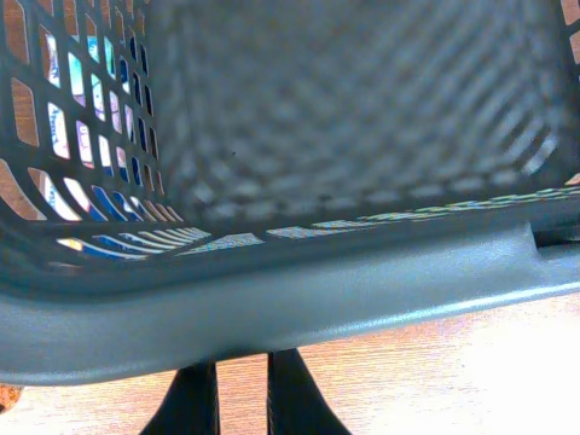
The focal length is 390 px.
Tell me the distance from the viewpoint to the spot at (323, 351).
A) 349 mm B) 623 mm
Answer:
A) 349 mm
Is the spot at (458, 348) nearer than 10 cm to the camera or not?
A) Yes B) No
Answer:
B) No
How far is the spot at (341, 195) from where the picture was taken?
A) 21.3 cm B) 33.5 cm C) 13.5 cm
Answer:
B) 33.5 cm
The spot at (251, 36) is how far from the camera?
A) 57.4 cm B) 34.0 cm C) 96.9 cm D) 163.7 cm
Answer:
B) 34.0 cm
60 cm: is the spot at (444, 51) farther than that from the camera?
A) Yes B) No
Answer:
B) No
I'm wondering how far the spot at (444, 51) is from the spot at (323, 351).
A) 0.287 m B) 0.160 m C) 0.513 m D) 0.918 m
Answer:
A) 0.287 m
